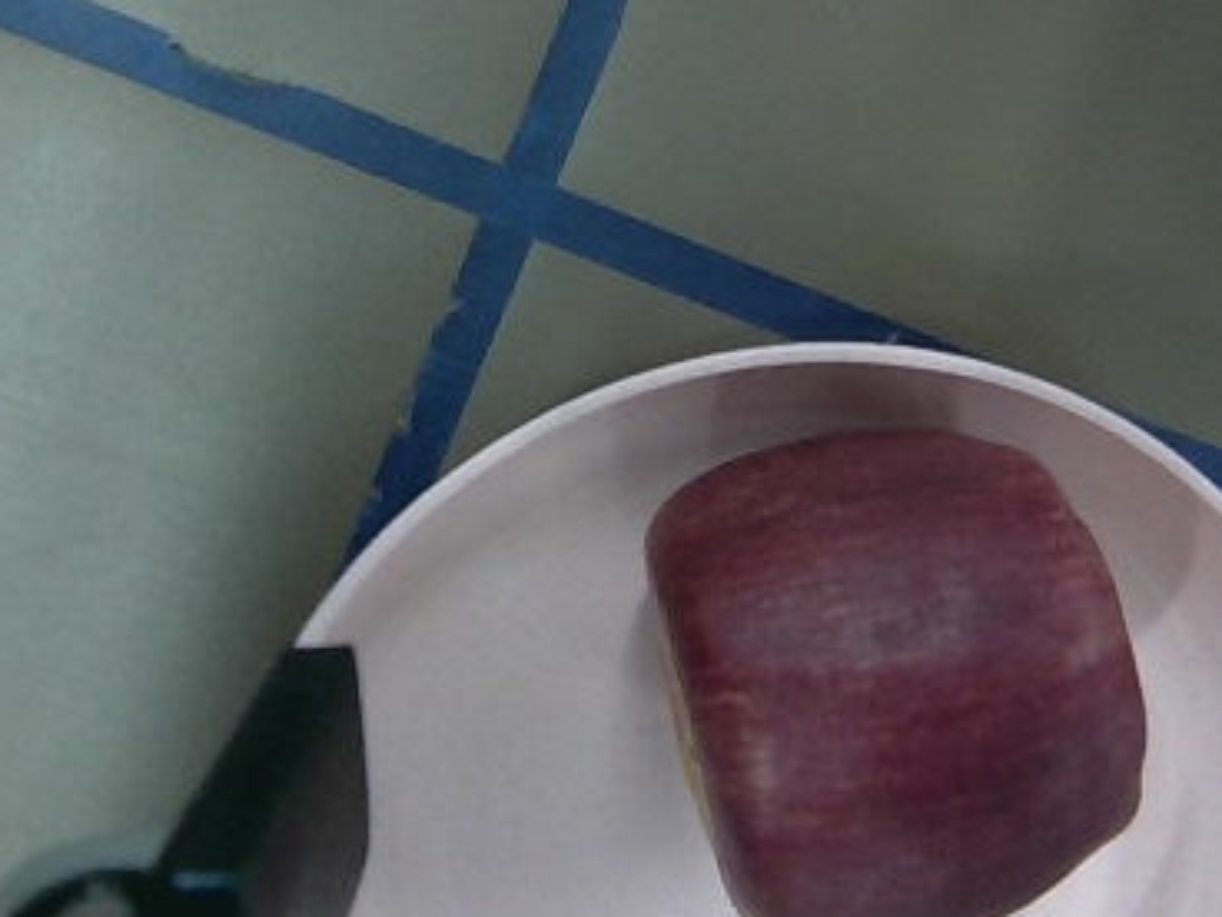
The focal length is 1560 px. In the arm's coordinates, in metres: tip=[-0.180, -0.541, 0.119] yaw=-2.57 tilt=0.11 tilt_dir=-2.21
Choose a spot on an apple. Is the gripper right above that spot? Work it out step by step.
Apple: at (898, 679)
Where the gripper would land: (754, 507)
Error right in the image ≈ 0.017 m
Error up in the image ≈ -0.018 m
Image right, in the arm's axes = (cos(yaw), sin(yaw)) = (cos(-2.57), sin(-2.57)) = (-0.841, -0.541)
Image up, in the arm's axes = (-sin(yaw), cos(yaw)) = (0.541, -0.841)
Move = error right × image right + error up × image up = 0.017 × (-0.841, -0.541) + (-0.018) × (0.541, -0.841) = (-0.024, 0.006) m
Goal = tip + move = (-0.180, -0.541) + (-0.024, 0.006) = (-0.204, -0.535) m
Length of the move = √((-0.024)² + 0.006²) = 0.025 m
Lined up (within 0.02 m)? 0.025 ≥ 0.02, so no
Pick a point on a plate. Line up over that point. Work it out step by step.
Plate: at (483, 852)
Where the gripper would land: (754, 507)
Error right in the image ≈ -0.045 m
Error up in the image ≈ -0.077 m
Image right, in the arm's axes = (cos(yaw), sin(yaw)) = (cos(-2.57), sin(-2.57)) = (-0.841, -0.541)
Image up, in the arm's axes = (-sin(yaw), cos(yaw)) = (0.541, -0.841)
Move = error right × image right + error up × image up = -0.045 × (-0.841, -0.541) + (-0.077) × (0.541, -0.841) = (-0.004, 0.089) m
Goal = tip + move = (-0.180, -0.541) + (-0.004, 0.089) = (-0.184, -0.452) m
Length of the move = √((-0.004)² + 0.089²) = 0.089 m
Already lined up (within 0.02 m)? 0.089 ≥ 0.02, so no
